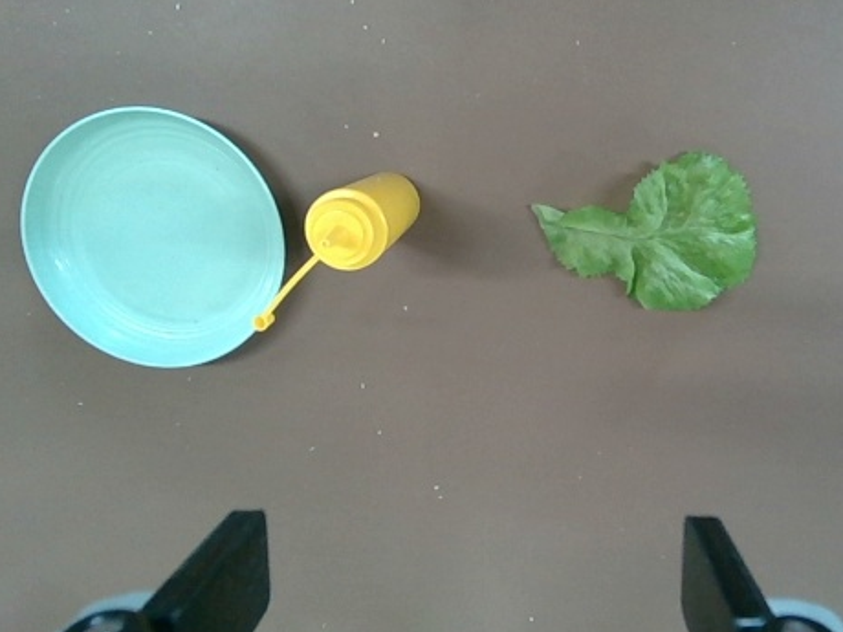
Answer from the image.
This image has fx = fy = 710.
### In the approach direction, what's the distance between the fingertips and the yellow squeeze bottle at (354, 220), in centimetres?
24.0 cm

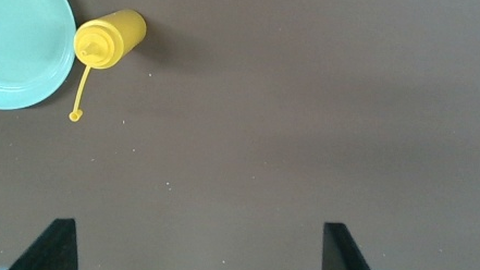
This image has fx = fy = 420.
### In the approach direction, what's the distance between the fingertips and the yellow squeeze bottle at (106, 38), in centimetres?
23.5 cm

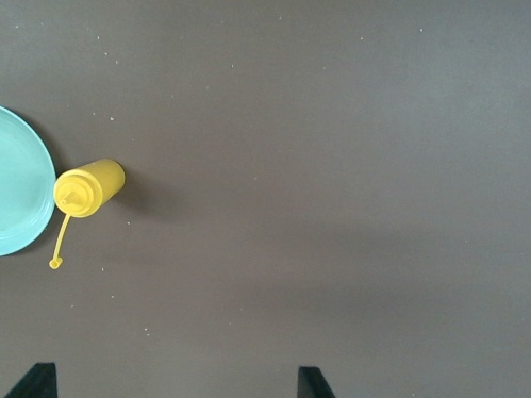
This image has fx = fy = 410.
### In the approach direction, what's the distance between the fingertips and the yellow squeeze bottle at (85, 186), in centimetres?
23.3 cm

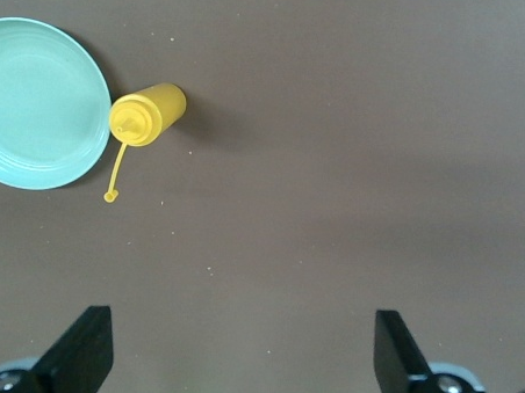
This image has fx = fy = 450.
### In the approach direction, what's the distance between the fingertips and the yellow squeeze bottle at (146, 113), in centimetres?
23.5 cm

